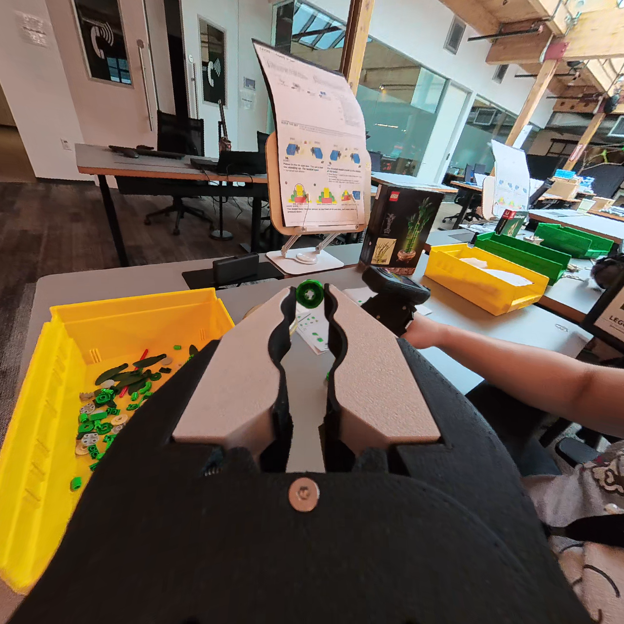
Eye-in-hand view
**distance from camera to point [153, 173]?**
Point [153, 173] appears at a camera distance of 1.413 meters.

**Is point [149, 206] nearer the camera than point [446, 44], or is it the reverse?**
Out of point [149, 206] and point [446, 44], closest to the camera is point [149, 206].

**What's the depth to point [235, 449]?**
The z-distance from the camera to point [235, 449] is 0.061 meters.

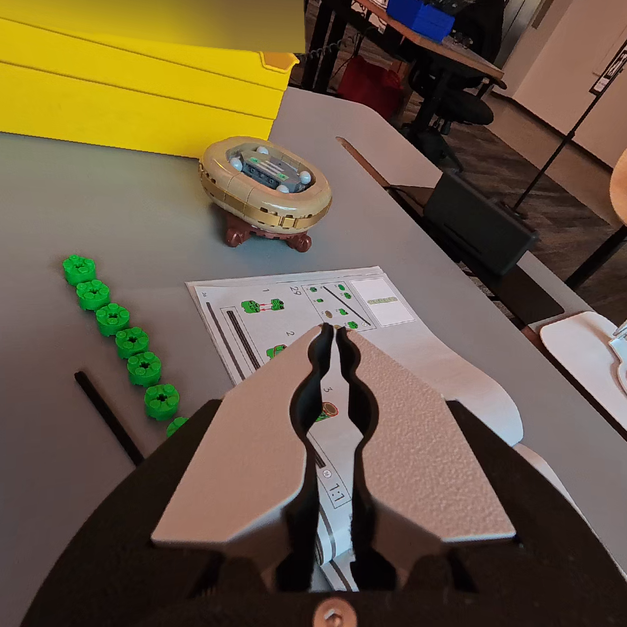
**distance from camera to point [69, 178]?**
Point [69, 178] appears at a camera distance of 0.311 meters.

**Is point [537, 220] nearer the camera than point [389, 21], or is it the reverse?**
Out of point [537, 220] and point [389, 21], closest to the camera is point [389, 21].

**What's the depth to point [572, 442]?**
The z-distance from the camera to point [572, 442] is 0.272 meters.

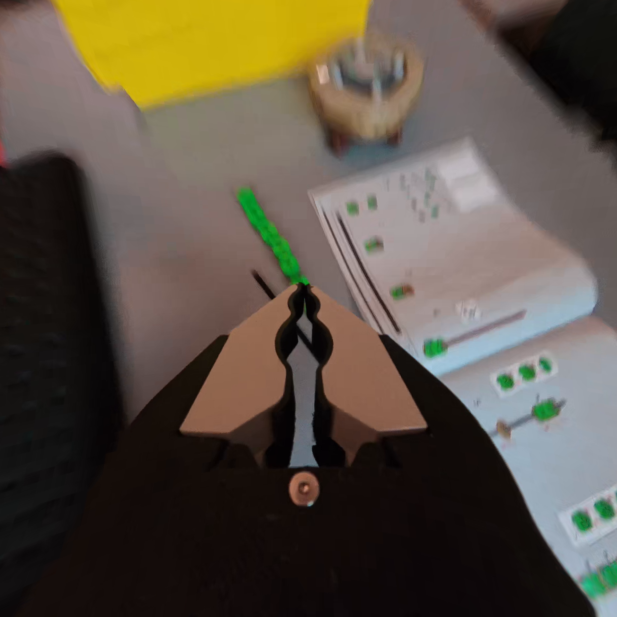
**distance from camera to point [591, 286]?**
Point [591, 286] appears at a camera distance of 0.205 meters.

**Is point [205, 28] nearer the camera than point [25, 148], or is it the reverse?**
Out of point [205, 28] and point [25, 148], closest to the camera is point [205, 28].

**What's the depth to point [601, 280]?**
The z-distance from the camera to point [601, 280] is 0.224 meters.

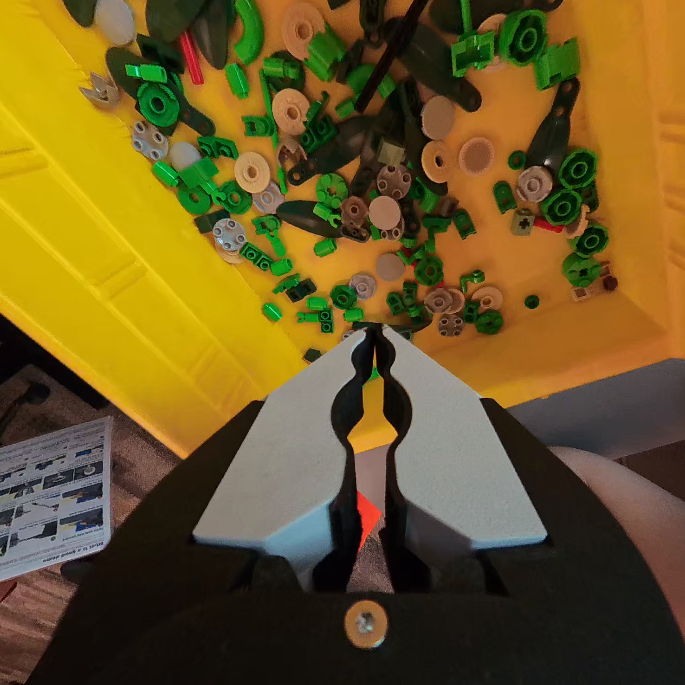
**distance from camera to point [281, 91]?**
Point [281, 91] appears at a camera distance of 0.166 meters.

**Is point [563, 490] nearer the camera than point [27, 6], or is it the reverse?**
Out of point [563, 490] and point [27, 6], closest to the camera is point [563, 490].

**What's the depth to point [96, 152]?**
The z-distance from the camera to point [96, 152] is 0.172 meters.

